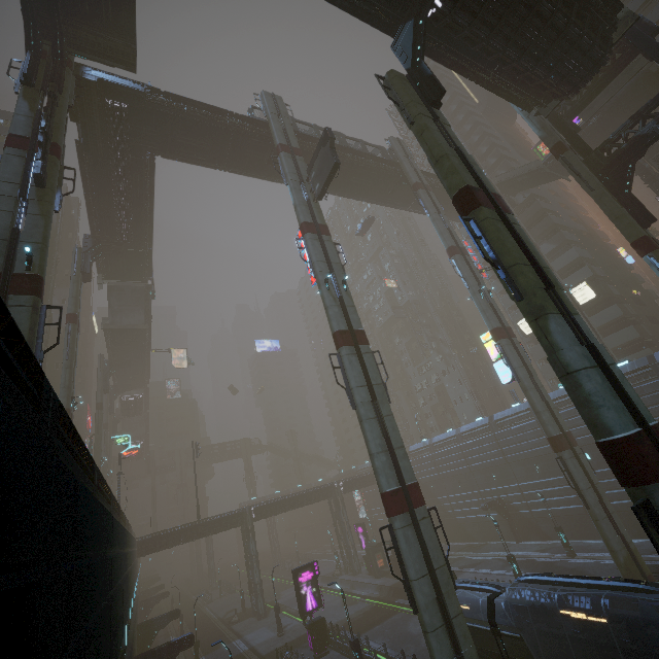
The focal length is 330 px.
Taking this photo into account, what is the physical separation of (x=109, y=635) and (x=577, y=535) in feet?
141

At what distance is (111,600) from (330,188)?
125ft

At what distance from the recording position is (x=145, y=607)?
4369 centimetres

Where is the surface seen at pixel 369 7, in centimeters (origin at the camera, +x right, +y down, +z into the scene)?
(181, -1466, 1502)

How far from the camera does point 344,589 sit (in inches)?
1661

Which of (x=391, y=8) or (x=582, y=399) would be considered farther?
(x=391, y=8)

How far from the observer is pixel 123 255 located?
38625 millimetres

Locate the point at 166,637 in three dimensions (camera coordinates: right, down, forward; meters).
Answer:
(-21.31, 40.27, 43.03)

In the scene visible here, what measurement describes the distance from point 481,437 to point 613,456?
39.3m

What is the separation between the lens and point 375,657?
21.4m

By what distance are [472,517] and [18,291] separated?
5210 centimetres

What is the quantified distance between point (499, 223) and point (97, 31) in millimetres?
28233

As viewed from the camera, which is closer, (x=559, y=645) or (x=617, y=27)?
(x=559, y=645)

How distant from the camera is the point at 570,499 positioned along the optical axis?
1346 inches

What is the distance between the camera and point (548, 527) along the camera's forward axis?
3634 centimetres

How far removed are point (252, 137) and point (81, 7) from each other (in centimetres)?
1318

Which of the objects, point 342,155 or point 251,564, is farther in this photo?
point 251,564

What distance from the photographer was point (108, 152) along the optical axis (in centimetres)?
2842

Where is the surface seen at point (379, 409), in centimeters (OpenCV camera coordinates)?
(274, 438, 1809)

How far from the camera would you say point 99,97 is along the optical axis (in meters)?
24.7

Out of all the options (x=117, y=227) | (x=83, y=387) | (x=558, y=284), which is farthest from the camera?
(x=83, y=387)

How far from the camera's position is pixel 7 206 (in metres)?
15.1

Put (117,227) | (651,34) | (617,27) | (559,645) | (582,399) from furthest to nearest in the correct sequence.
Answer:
(117,227), (651,34), (617,27), (559,645), (582,399)
